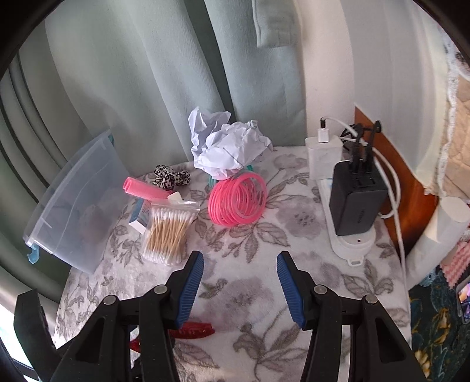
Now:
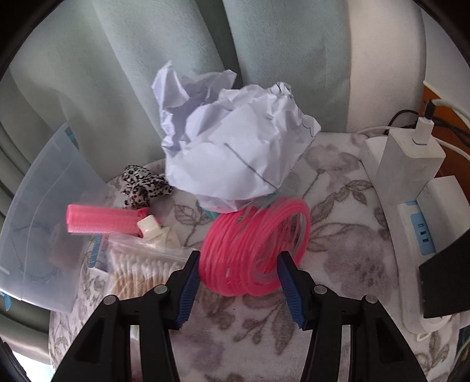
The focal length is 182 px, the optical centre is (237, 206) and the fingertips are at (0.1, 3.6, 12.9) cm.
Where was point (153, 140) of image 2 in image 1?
[175, 151]
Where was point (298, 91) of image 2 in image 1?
[268, 120]
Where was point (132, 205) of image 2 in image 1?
[163, 188]
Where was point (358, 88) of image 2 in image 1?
[311, 114]
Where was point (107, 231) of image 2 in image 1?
[149, 198]
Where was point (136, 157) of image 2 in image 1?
[162, 161]
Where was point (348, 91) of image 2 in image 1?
[305, 117]
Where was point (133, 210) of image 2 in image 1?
[164, 190]
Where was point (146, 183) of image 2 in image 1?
[174, 174]
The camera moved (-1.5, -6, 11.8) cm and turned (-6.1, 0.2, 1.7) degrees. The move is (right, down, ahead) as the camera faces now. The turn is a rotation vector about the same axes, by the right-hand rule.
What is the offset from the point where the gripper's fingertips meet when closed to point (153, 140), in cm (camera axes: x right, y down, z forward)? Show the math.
In image 1: (175, 151)
Lens distortion: too large to triangulate
Depth by eye ≈ 22.6 cm
Right of the camera ≈ -12.0 cm
Down from the camera ≈ -9.4 cm
Offset = (right, down, depth) − fingertips = (-12.0, -9.4, 22.6) − (0.1, 3.6, 12.9) = (-12.1, -13.0, 9.7) cm
Would the fingertips close on that exact spot? no
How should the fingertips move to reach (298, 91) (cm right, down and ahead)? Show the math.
In image 1: (268, 120)
Lens distortion: too large to triangulate
Depth by eye ≈ 15.4 cm
Right of the camera ≈ 6.4 cm
Down from the camera ≈ -12.1 cm
Offset = (right, down, depth) − fingertips = (6.4, -12.1, 15.4) − (0.1, 3.6, 12.9) = (6.3, -15.7, 2.5) cm
Would the fingertips close on that exact spot? no
